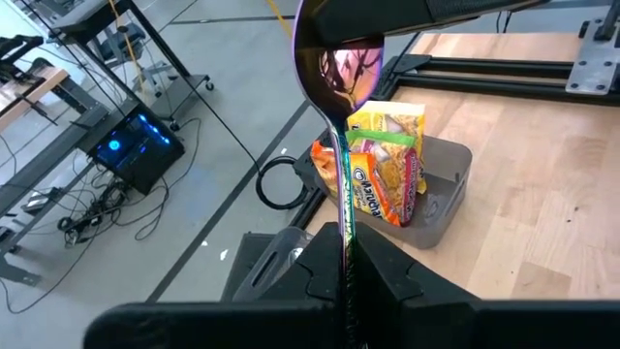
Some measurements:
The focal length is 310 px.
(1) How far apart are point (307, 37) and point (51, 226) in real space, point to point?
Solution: 3.21 metres
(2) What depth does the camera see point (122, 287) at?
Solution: 1.81 metres
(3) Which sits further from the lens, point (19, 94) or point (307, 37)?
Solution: Point (19, 94)
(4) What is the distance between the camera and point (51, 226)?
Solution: 2.50 metres
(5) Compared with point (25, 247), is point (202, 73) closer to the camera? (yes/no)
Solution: No
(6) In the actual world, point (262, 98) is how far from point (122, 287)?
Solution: 1.60 metres
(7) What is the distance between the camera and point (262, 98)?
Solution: 2.48 metres
